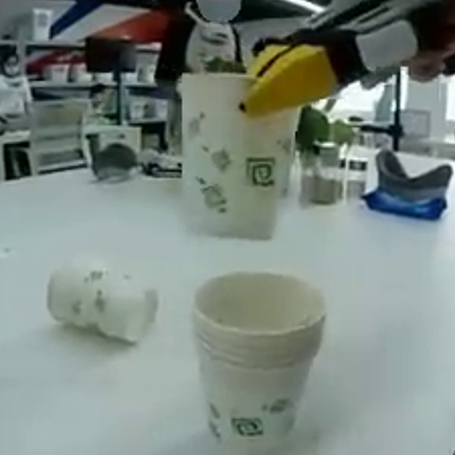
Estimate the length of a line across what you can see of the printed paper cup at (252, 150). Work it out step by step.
Physical size ≈ 6.0 cm
Edge pixels: (182, 152), (291, 149)
Size in pixels = √((291 − 182)² + (152 − 149)²) = 109 px
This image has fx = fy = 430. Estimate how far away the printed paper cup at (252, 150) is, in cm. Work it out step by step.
Depth = focal length × physical size ÷ size in pixels = 430 × 6.0 ÷ 109 = 23.7 cm
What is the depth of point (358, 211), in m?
0.85
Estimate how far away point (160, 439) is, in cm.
25.6
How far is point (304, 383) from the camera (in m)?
0.22
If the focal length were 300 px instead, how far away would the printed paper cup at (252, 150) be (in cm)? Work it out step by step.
Depth = focal length × physical size ÷ size in pixels = 300 × 6.0 ÷ 109 = 16.5 cm
